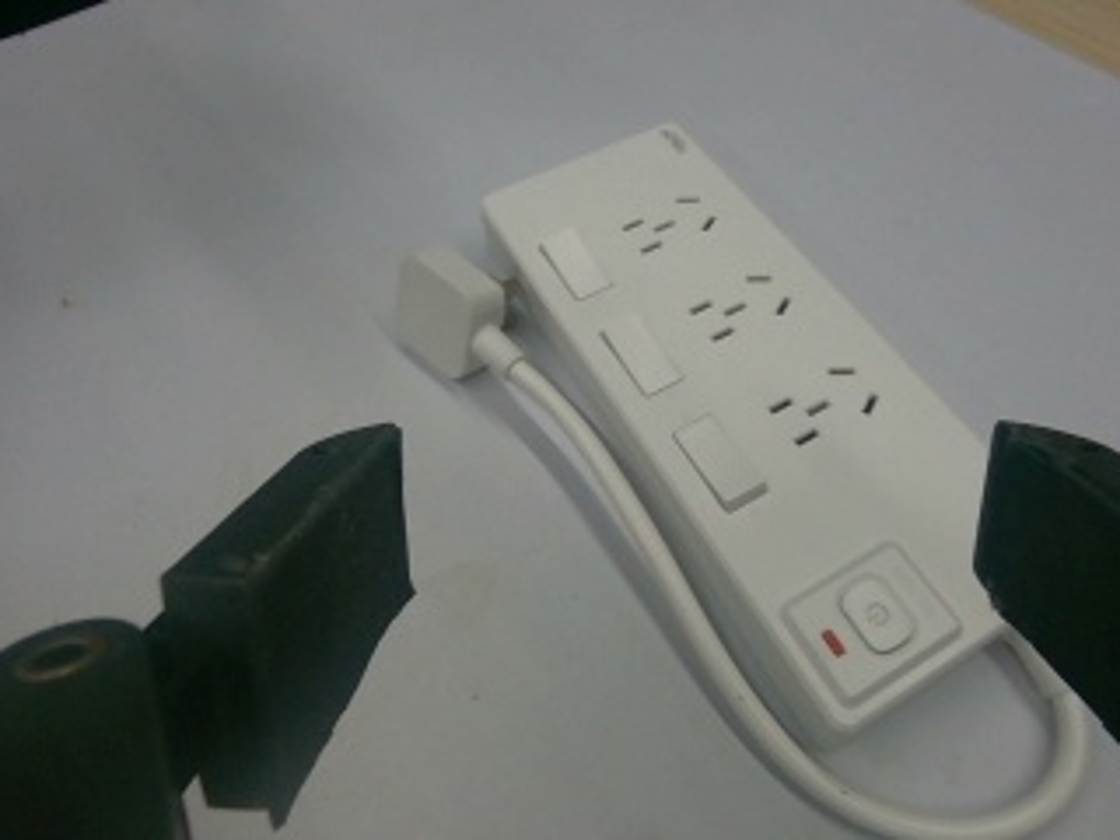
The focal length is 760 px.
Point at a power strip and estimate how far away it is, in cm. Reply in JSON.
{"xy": [799, 460], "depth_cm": 21.6}
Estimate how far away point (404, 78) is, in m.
0.352
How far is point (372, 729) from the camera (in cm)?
20.4
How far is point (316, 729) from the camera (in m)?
0.074
